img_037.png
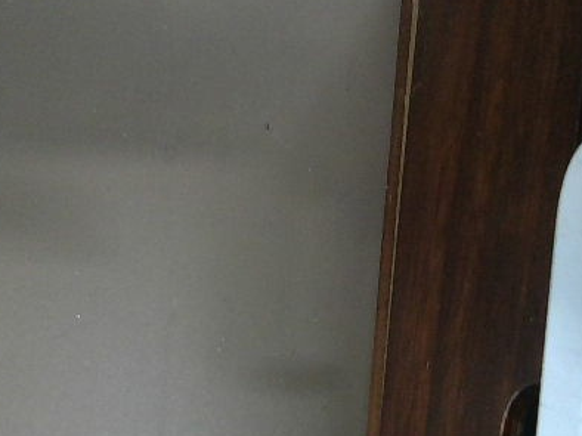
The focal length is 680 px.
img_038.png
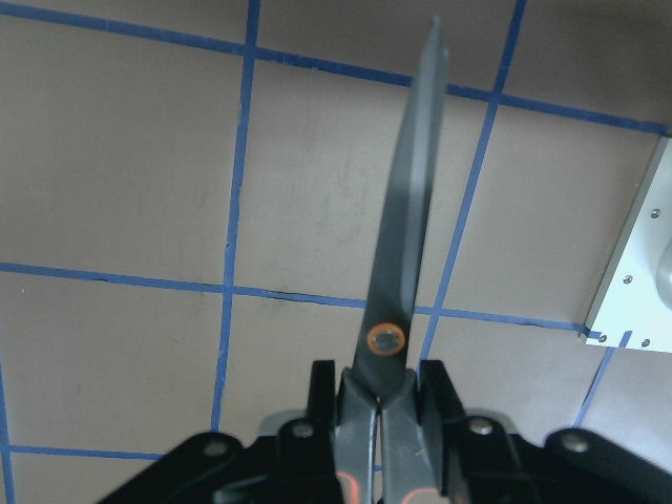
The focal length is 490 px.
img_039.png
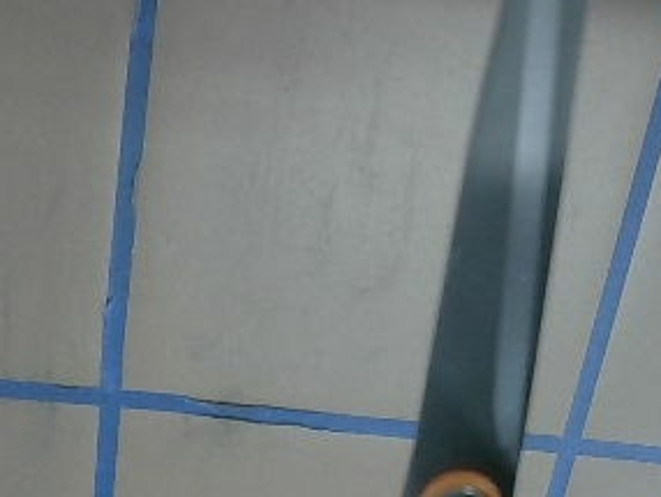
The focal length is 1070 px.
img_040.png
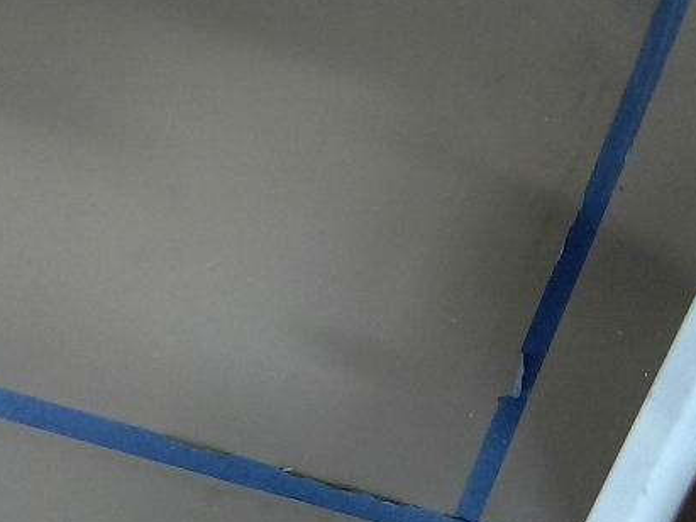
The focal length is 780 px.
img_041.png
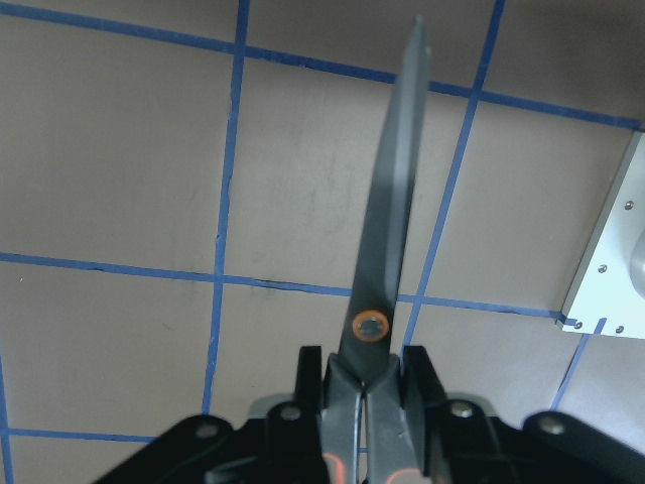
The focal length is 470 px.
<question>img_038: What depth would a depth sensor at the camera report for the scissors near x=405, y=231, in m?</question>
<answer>roughly 0.14 meters</answer>
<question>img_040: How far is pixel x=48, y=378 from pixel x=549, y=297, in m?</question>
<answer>roughly 0.17 meters</answer>
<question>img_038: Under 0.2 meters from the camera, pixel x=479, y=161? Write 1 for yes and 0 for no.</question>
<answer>0</answer>
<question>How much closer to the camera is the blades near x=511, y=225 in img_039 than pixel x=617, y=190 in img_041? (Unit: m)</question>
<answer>0.38 meters</answer>
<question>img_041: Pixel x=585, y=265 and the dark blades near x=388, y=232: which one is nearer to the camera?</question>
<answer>the dark blades near x=388, y=232</answer>
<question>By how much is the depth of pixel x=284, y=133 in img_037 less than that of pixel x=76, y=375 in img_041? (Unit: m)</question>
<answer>0.26 meters</answer>
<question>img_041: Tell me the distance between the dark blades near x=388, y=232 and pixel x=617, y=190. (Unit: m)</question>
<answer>roughly 0.49 meters</answer>
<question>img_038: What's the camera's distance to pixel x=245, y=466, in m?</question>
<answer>roughly 0.11 meters</answer>
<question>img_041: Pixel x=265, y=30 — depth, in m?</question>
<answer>roughly 0.43 meters</answer>
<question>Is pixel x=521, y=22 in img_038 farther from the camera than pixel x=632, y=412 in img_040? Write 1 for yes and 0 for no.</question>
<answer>1</answer>
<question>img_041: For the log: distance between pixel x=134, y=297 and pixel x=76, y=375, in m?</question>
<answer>roughly 0.12 meters</answer>
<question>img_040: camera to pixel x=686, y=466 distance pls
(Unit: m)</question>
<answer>roughly 0.14 meters</answer>
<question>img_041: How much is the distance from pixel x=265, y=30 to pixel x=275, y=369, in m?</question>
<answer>roughly 0.37 meters</answer>
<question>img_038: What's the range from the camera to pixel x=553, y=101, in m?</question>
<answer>roughly 0.48 meters</answer>
